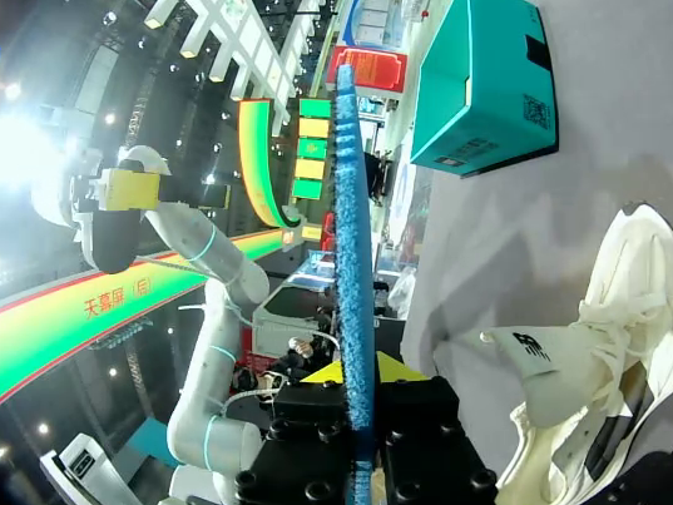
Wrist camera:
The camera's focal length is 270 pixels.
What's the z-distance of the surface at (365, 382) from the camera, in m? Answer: Its depth is about 0.07m.
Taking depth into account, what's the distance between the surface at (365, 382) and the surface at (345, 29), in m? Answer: About 8.69m.
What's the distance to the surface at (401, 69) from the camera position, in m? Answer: The camera is 5.74m from the surface at (401, 69).
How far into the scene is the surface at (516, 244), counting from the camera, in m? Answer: Approximately 0.34m.
